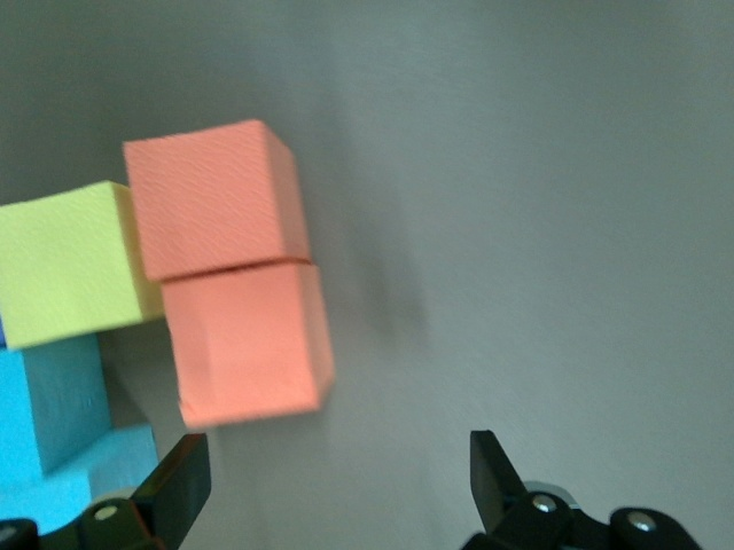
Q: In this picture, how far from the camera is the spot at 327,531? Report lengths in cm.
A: Approximately 24.6cm.
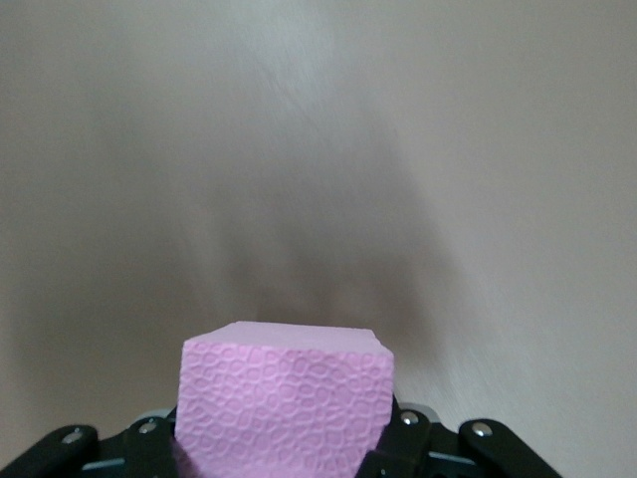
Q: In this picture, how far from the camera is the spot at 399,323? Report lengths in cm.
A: Approximately 19.6cm.
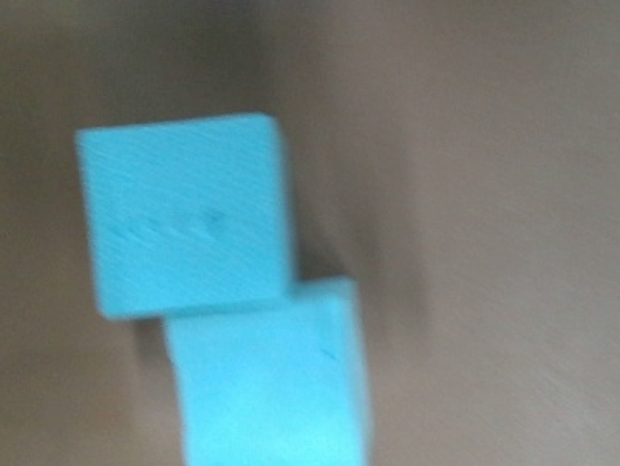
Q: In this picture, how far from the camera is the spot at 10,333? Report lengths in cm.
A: Approximately 26.6cm.
